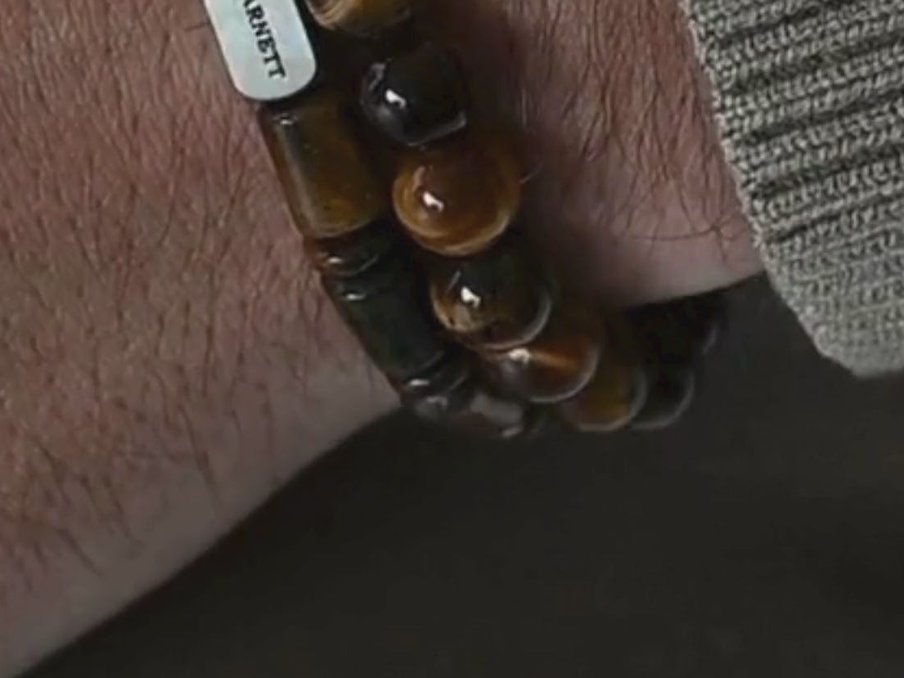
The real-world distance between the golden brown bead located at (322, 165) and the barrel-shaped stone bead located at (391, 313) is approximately 1.2 centimeters.
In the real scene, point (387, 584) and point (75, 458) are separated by 2.7 centimeters, point to point.
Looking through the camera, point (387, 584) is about 29.5 centimeters away.
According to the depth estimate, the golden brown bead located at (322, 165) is 26.6 centimeters from the camera.
